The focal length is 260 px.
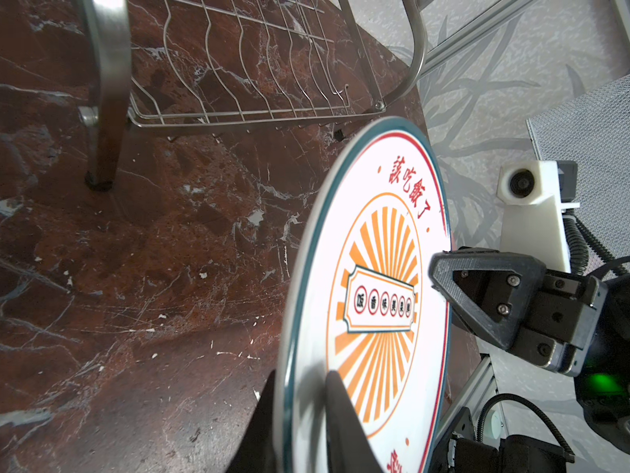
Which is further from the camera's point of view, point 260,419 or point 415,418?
point 415,418

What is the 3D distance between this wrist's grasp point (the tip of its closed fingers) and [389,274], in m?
0.071

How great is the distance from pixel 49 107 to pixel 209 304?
172 millimetres

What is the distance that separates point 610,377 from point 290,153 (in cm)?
36.5

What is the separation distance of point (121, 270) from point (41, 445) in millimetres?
99

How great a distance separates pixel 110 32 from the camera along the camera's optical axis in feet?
0.308

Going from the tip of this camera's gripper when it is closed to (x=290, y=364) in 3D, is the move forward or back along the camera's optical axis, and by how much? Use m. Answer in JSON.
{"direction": "back", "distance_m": 0.029}

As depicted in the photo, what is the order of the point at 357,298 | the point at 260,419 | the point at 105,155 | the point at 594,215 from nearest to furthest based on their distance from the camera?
the point at 260,419, the point at 357,298, the point at 105,155, the point at 594,215

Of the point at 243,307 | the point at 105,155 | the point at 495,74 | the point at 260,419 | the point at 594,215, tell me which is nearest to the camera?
the point at 260,419

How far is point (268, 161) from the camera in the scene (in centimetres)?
30.4

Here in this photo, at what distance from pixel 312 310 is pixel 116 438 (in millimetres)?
189

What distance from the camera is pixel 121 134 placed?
0.450 feet

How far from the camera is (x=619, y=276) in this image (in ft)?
0.714

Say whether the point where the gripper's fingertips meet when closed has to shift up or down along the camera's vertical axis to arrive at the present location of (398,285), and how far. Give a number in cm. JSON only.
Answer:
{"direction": "up", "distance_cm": 2.5}

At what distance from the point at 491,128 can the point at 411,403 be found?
69.7 centimetres

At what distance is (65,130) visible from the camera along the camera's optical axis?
0.181 metres

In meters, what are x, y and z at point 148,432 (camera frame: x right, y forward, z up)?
(-0.116, 0.182, -0.127)

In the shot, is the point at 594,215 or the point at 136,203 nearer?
the point at 136,203

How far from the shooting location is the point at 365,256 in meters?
0.119

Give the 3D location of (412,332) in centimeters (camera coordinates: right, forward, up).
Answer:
(6.3, 17.3, -5.8)

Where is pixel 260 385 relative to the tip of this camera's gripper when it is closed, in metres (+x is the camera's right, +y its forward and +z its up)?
(-0.048, 0.151, -0.078)

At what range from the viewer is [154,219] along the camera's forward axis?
8.26 inches

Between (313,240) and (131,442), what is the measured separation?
0.203 meters

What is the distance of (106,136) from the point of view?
13.3 centimetres

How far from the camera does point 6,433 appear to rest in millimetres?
140

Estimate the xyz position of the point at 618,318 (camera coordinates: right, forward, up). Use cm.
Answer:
(23.8, 21.3, -6.0)

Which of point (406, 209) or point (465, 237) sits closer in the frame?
point (406, 209)
